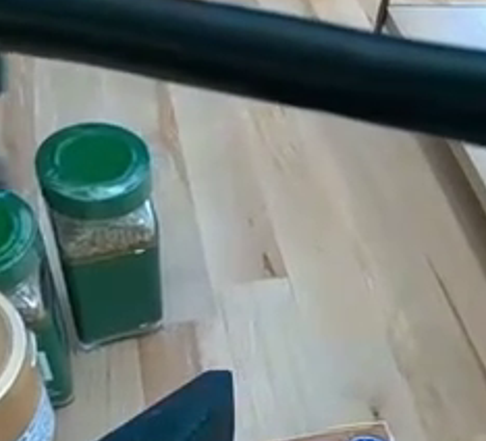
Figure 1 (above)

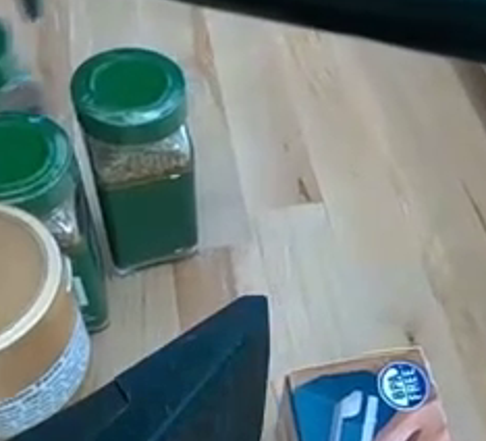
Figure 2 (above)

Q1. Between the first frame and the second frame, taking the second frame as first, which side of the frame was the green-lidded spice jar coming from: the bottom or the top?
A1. The top.

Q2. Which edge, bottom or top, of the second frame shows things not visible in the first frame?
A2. Bottom.

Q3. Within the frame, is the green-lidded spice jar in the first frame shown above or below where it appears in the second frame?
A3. Below.

